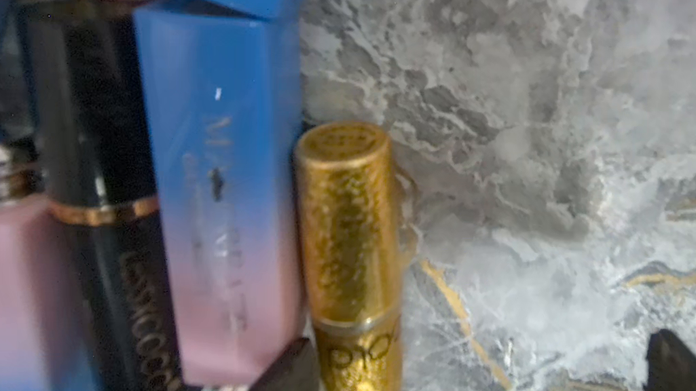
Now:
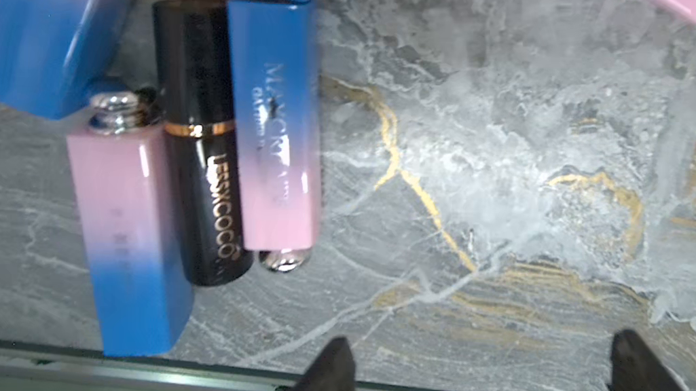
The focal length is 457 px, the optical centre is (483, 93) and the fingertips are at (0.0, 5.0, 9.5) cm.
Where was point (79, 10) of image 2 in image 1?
out of view
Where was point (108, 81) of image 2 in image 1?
out of view
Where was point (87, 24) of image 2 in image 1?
out of view
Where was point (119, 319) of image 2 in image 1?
out of view
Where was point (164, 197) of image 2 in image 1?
[51, 307]
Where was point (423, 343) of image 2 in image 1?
out of view
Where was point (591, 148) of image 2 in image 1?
[690, 240]
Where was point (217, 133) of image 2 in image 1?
[132, 216]
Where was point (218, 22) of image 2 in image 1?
[126, 43]
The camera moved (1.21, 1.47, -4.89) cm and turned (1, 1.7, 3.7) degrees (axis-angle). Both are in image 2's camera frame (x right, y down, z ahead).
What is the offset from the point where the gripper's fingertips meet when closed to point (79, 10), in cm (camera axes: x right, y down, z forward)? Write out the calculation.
Match in image 1: out of view, so can't triangulate
Estimated depth ≈ 10.8 cm
Right of the camera = (x − centre x) × depth / focal length = (79 − 483) × 10.8 / 457 = -9.5 cm
Down from the camera = (y − centre y) × depth / focal length = (10 − 93) × 10.8 / 457 = -2.0 cm
From the fingertips = (right, down, depth) − fingertips = (-9.5, -2.0, 10.8) − (0.0, 5.0, 9.5) = (-9.5, -7.0, 1.3) cm
Would closing now pinch that exact spot? no
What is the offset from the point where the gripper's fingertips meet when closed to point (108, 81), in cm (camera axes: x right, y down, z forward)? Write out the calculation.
Match in image 1: out of view, so can't triangulate
Estimated depth ≈ 12.2 cm
Right of the camera = (x − centre x) × depth / focal length = (108 − 483) × 12.2 / 457 = -10.0 cm
Down from the camera = (y − centre y) × depth / focal length = (81 − 93) × 12.2 / 457 = -0.3 cm
From the fingertips = (right, down, depth) − fingertips = (-10.0, -0.3, 12.2) − (0.0, 5.0, 9.5) = (-10.0, -5.3, 2.7) cm
Would closing now pinch that exact spot? no
